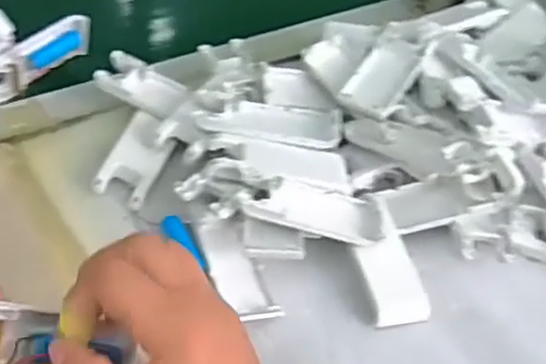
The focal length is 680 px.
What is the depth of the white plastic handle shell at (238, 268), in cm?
46.8
